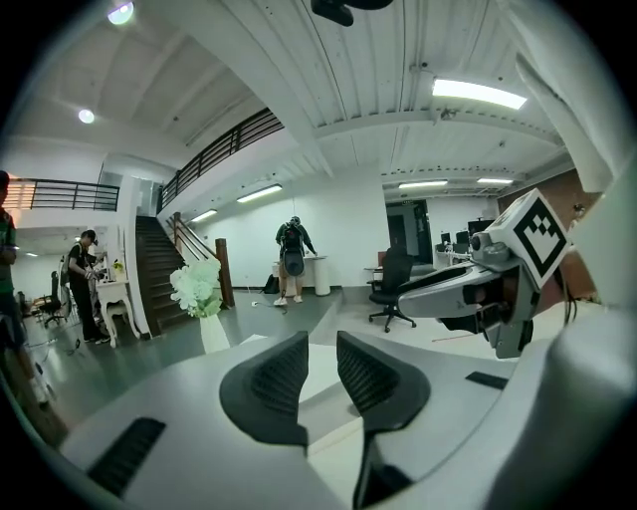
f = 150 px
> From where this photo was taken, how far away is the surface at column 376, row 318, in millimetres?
Around 2194 mm
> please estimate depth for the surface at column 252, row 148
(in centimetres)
Around 210.9 cm
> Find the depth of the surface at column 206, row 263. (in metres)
Around 0.328 m
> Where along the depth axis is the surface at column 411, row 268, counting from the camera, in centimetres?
Around 203.7 cm
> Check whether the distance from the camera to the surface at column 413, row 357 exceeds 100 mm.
Nope
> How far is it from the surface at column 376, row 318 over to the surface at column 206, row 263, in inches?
Around 94.4 in
